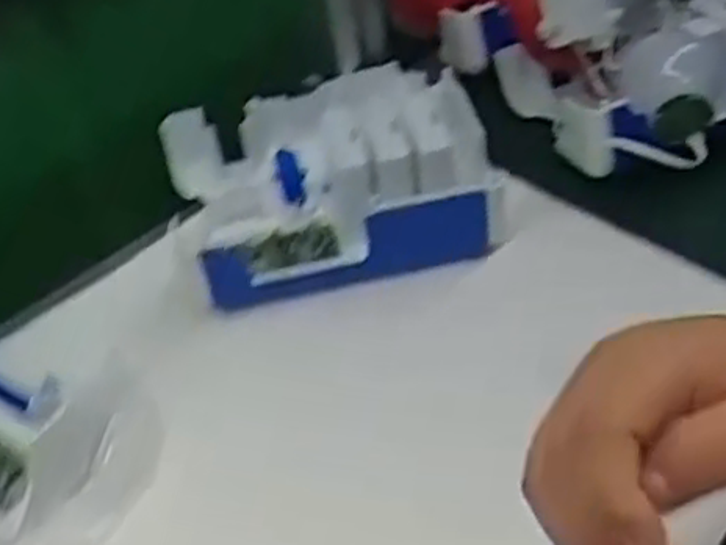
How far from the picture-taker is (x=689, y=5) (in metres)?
0.633

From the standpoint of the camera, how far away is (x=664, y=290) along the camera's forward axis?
57.5cm

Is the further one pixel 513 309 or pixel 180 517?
pixel 513 309

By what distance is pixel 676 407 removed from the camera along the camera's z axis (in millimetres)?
280

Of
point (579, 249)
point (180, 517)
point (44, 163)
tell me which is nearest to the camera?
point (180, 517)

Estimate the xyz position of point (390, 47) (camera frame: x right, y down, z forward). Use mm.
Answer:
(21, -174, 791)

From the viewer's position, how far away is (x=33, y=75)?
0.972 meters

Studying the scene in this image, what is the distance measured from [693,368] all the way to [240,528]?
0.258m

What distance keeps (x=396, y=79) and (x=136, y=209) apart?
477 millimetres

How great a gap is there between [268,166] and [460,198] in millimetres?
147

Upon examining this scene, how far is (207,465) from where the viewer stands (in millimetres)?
491

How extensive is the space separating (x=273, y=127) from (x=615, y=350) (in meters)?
0.382

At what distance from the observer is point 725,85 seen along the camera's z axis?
1.951 ft

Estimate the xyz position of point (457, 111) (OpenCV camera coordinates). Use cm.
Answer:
(5.4, -9.2, 58.3)

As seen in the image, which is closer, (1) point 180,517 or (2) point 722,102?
(1) point 180,517

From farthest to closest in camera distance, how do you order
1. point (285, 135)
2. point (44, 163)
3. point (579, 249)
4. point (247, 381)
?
point (44, 163) → point (285, 135) → point (579, 249) → point (247, 381)

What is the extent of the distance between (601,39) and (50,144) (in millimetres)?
580

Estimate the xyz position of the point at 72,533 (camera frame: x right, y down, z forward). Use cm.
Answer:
(-13.2, 11.9, 47.1)

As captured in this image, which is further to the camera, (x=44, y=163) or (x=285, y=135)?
(x=44, y=163)

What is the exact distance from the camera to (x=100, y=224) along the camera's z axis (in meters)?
1.059

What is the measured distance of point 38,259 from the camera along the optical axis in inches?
42.42

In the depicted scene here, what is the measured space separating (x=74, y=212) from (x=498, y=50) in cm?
53.7

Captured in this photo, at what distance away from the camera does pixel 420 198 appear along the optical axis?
55.8 cm
